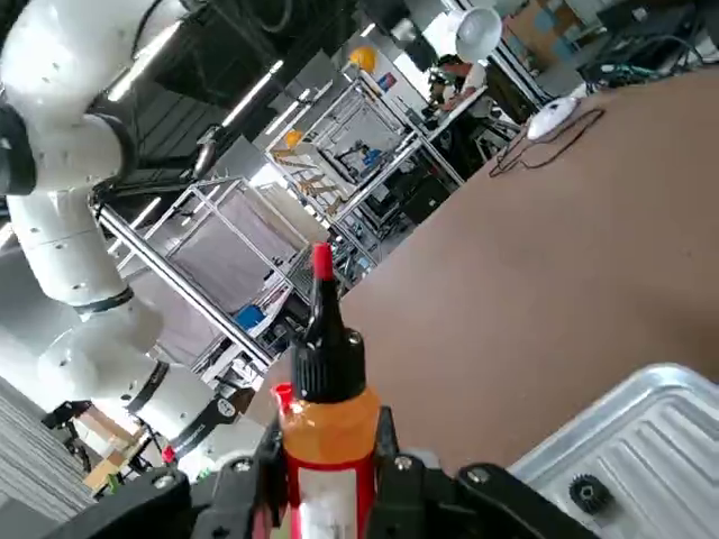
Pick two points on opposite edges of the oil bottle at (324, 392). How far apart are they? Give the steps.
Actual size ≈ 2.6 cm
Edges: (277, 398), (368, 387)
Size in the image = √((368 - 277)² + (398 - 387)²) = 92 px
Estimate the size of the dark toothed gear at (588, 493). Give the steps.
Actual size ≈ 2.2 cm
Edges: (577, 505), (601, 481)
Size in the image = √((601 - 577)² + (505 - 481)²) = 34 px
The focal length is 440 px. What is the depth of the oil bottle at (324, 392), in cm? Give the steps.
Depth = focal length · actual size / size in the image = 440 · 2.6 / 92 = 12.4 cm
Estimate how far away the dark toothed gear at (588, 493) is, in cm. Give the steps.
Depth = focal length · actual size / size in the image = 440 · 2.2 / 34 = 28.5 cm
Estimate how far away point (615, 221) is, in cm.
51.6
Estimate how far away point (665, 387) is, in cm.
29.8
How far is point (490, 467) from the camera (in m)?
0.102
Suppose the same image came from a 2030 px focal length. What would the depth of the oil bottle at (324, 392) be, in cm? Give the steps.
Depth = focal length · actual size / size in the image = 2030 · 2.6 / 92 = 57.4 cm
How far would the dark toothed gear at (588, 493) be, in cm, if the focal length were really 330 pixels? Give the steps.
Depth = focal length · actual size / size in the image = 330 · 2.2 / 34 = 21.4 cm
